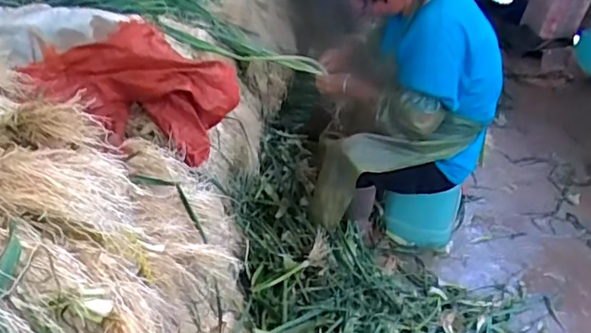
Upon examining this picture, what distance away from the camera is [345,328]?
1.367 meters

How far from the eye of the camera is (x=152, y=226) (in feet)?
2.499

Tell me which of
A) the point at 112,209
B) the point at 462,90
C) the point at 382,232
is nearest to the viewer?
the point at 112,209

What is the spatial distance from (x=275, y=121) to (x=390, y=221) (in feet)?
2.846

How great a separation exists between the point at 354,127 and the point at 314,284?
0.551 meters

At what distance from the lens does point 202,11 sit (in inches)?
89.36

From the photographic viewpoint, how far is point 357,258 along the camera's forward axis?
1.604 m

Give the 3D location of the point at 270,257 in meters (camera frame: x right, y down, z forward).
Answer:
(-0.073, 0.262, 1.574)

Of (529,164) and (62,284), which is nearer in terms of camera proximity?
(62,284)

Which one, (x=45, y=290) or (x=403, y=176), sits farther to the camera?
(x=403, y=176)

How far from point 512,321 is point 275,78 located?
133.2 cm

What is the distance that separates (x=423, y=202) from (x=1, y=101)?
1306 mm

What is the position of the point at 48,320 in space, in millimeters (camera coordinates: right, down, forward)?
(-221, 138, 484)

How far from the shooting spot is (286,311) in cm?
146.9

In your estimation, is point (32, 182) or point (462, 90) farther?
point (462, 90)

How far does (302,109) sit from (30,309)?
2393 millimetres

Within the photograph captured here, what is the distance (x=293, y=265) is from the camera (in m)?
1.534

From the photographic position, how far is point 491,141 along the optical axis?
7.842 ft

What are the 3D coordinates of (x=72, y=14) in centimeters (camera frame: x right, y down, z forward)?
(-36.5, -24.9, 89.7)

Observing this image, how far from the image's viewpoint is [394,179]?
1544 millimetres

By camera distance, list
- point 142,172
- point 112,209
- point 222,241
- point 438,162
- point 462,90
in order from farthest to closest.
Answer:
point 438,162
point 462,90
point 222,241
point 142,172
point 112,209

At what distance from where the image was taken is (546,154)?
2.448 metres

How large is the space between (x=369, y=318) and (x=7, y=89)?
101.2cm
